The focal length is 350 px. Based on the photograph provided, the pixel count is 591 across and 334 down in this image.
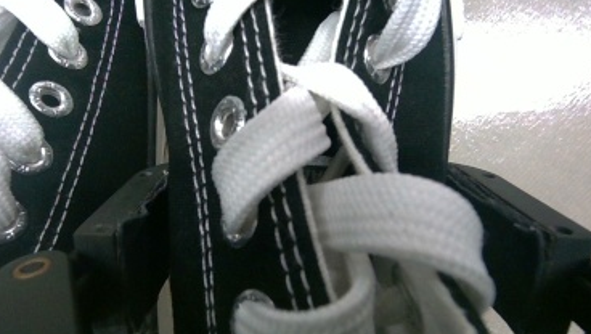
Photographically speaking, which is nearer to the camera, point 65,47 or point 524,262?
point 524,262

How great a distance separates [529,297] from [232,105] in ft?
0.225

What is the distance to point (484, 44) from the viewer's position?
313 millimetres

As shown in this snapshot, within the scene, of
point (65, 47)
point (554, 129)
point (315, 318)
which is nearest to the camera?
point (315, 318)

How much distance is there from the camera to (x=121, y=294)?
6.5 cm

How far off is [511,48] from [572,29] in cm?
5.3

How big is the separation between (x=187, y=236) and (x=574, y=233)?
7.3 centimetres

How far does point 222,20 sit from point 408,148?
0.155ft

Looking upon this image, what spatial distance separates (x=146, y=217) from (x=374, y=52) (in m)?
0.059

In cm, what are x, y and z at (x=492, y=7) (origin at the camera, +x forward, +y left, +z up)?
(31.4, -17.4, 14.2)

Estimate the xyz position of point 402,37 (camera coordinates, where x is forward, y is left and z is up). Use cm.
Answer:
(7.1, -2.2, 2.6)

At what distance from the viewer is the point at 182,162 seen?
7.0 cm

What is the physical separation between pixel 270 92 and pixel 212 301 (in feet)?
0.130

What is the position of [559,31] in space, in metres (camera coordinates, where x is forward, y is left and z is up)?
(0.312, -0.230, 0.119)

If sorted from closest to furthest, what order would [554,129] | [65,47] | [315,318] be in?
[315,318] < [65,47] < [554,129]

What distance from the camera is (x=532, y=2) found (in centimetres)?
31.5

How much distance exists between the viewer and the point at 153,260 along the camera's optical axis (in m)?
0.076

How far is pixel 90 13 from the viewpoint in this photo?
0.129 metres

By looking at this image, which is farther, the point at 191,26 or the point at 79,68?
the point at 79,68

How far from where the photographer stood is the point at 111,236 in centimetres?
6.3

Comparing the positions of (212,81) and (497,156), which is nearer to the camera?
(212,81)

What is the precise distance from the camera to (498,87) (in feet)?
1.023

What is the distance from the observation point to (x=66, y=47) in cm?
11.8
